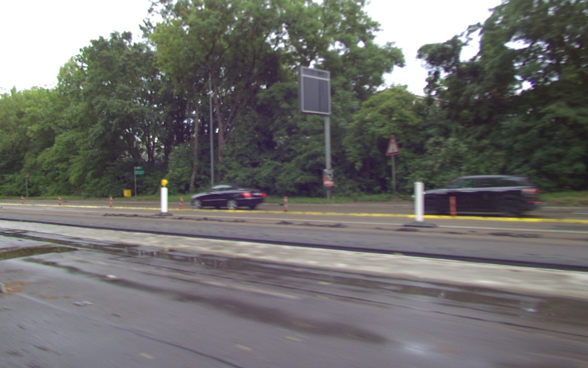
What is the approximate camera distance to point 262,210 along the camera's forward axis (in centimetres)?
2281

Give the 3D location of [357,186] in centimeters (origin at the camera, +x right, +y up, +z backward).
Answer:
(371, -13, -2757)

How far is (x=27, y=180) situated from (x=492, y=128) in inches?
2113

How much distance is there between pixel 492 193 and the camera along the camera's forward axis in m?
16.4

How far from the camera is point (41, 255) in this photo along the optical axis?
30.9ft

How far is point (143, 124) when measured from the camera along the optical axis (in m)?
37.7

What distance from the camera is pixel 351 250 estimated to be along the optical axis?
9.62 metres

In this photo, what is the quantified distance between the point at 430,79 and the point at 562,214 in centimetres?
1221

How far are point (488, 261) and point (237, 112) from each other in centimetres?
3243

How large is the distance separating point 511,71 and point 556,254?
1835cm

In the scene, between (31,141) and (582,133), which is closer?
(582,133)

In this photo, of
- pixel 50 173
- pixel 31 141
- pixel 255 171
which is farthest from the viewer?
pixel 31 141

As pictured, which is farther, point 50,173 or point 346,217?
point 50,173

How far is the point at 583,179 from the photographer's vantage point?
21.4 metres

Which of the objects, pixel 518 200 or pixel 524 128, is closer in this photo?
pixel 518 200

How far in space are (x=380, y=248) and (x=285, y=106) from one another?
71.9ft

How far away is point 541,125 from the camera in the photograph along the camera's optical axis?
24819 millimetres

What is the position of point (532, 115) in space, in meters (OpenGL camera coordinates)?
(10.83, 3.05, -22.05)

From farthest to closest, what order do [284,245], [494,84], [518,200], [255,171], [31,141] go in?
[31,141] > [255,171] > [494,84] > [518,200] > [284,245]

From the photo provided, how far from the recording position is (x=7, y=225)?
717 inches

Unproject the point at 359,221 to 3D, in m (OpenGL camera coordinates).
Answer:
(2.14, -1.20, -15.59)

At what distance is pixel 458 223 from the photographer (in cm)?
1384

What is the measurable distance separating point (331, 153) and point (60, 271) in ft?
138
